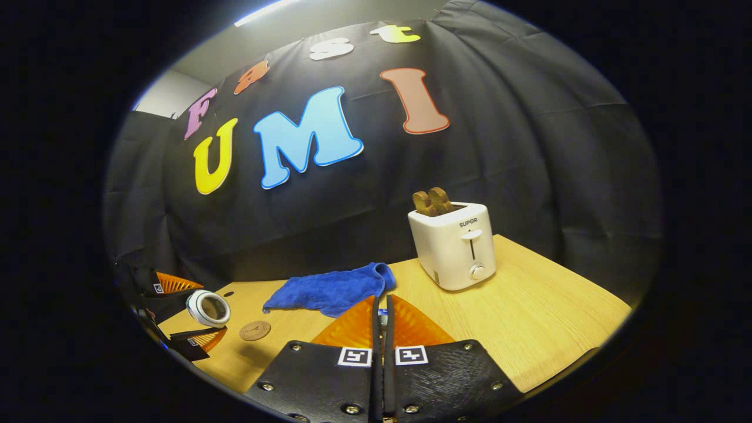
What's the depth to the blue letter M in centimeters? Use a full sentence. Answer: The distance from the camera to the blue letter M is 50.8 centimetres.
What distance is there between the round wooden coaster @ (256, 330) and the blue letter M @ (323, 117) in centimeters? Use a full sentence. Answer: The Euclidean distance from the round wooden coaster @ (256, 330) to the blue letter M @ (323, 117) measures 70.5 centimetres.
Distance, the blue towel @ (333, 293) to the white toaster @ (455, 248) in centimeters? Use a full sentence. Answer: The actual distance between the blue towel @ (333, 293) and the white toaster @ (455, 248) is close to 29.6 centimetres.
